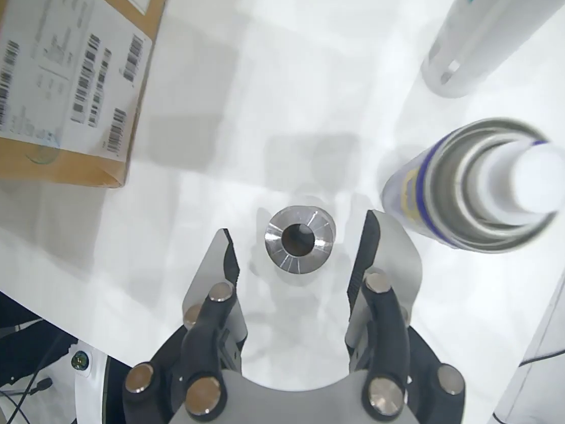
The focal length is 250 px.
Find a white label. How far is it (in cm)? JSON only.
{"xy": [69, 65], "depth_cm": 14.2}
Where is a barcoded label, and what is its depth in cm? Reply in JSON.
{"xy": [129, 70], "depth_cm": 18.2}
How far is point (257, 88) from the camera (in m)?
0.18
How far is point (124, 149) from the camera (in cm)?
20.1
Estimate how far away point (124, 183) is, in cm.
21.6
